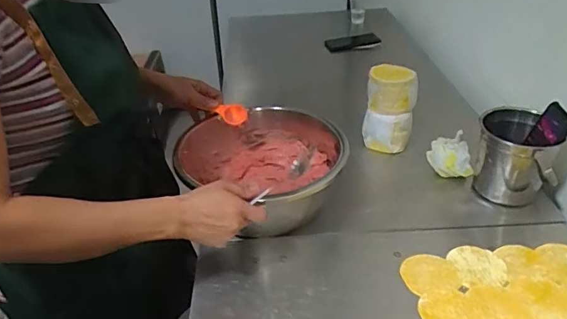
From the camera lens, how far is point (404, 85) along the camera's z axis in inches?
35.44

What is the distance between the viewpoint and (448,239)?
30.20 inches

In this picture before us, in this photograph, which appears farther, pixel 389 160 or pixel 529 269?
pixel 389 160

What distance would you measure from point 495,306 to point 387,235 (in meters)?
0.187

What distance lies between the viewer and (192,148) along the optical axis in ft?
2.997

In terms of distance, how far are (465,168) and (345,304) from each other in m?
0.368

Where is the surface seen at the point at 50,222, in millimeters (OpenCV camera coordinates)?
(-265, 71, 521)

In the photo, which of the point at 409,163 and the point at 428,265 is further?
the point at 409,163

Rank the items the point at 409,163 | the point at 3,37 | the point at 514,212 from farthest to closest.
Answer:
1. the point at 409,163
2. the point at 514,212
3. the point at 3,37

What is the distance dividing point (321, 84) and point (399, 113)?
720 mm

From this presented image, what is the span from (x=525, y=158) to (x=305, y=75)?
91.2 cm

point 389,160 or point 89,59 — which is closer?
point 89,59

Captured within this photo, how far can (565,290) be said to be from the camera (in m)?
0.673

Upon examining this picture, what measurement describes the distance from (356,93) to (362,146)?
723 millimetres

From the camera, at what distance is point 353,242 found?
777mm

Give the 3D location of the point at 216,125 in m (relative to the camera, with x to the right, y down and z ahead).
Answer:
(-0.129, -0.066, 0.890)

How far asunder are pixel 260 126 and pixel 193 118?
0.433 ft

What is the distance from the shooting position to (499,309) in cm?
65.0

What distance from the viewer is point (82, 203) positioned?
1.793ft

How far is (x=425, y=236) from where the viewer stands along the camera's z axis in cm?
77.4

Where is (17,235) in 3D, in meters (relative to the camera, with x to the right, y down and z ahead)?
(-0.294, 0.084, 0.504)

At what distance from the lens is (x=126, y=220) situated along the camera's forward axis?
0.573 metres

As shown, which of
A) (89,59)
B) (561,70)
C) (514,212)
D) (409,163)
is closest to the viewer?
(89,59)
